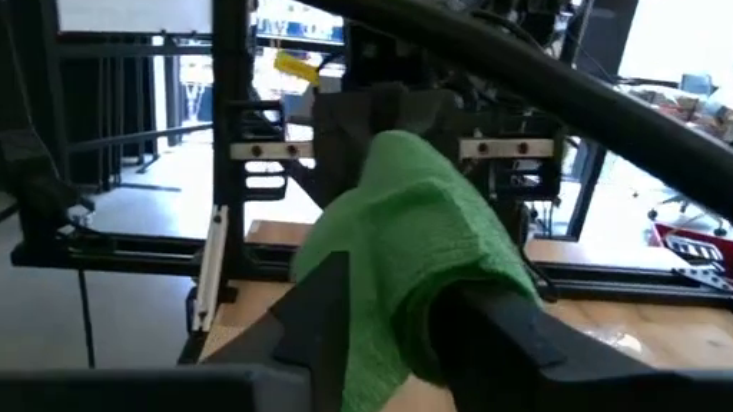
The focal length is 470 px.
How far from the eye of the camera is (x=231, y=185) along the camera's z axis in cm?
56.7

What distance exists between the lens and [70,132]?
2299 millimetres

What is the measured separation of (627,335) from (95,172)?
268.2cm

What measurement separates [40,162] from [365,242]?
0.61 m

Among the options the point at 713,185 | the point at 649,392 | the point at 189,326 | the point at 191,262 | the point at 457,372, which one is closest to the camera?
the point at 649,392

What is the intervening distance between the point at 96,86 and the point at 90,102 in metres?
0.09

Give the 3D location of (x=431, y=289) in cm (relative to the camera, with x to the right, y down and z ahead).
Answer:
(1.2, 1.6, 8.9)

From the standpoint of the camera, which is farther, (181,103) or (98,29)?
(181,103)

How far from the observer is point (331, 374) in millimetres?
75

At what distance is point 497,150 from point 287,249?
465 mm

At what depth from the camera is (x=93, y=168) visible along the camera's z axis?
2496mm

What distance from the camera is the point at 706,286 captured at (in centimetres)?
72.2

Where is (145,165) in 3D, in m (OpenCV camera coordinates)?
(-1.448, -0.267, 2.965)

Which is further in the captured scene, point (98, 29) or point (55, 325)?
point (98, 29)

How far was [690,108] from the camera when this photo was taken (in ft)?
6.72

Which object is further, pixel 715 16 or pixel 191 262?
pixel 715 16

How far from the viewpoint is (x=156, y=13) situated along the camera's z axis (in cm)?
250.6

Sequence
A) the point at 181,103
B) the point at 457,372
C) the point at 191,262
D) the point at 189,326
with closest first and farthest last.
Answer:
the point at 457,372 < the point at 189,326 < the point at 191,262 < the point at 181,103

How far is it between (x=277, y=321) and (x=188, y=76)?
3.25 metres

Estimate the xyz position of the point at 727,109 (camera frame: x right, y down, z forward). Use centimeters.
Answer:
(151.6, -40.7, 197.6)

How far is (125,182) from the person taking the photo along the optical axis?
272.0 centimetres

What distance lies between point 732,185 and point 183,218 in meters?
2.54

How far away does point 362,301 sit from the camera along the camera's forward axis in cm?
9.9
